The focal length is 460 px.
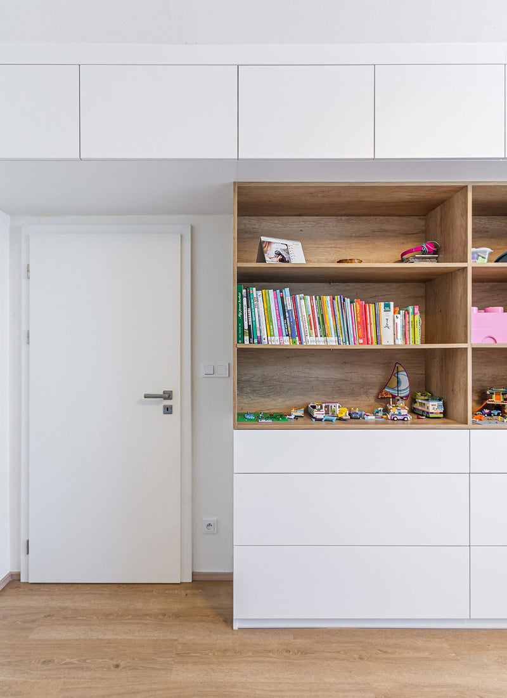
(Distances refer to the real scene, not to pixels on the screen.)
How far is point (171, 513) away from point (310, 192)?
182cm

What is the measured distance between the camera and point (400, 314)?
224 cm

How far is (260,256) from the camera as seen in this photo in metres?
2.16

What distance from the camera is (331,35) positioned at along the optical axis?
1805 mm

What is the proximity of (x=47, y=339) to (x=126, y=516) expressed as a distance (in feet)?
3.50

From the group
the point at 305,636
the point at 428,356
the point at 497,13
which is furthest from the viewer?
the point at 428,356

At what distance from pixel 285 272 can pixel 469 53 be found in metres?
1.15

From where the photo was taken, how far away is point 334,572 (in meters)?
2.03

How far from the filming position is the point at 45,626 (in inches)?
82.8

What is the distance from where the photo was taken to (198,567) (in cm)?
254

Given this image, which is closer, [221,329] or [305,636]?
[305,636]

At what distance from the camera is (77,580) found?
250 centimetres

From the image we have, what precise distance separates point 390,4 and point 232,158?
77cm

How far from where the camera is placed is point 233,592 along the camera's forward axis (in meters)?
2.10

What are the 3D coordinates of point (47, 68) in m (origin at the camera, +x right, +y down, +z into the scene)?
(-0.82, -1.12, 1.81)

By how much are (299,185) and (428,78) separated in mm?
652

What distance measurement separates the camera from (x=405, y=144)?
1.86 m

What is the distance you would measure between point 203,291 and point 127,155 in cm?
89

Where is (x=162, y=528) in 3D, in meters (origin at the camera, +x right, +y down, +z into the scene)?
(-0.50, 0.99, 2.51)

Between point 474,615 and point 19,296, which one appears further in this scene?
point 19,296

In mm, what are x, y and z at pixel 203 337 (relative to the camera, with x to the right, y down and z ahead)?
(-283, -62, 2561)

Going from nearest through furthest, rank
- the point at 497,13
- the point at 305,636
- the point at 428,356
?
the point at 497,13, the point at 305,636, the point at 428,356

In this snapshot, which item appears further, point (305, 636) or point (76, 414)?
point (76, 414)
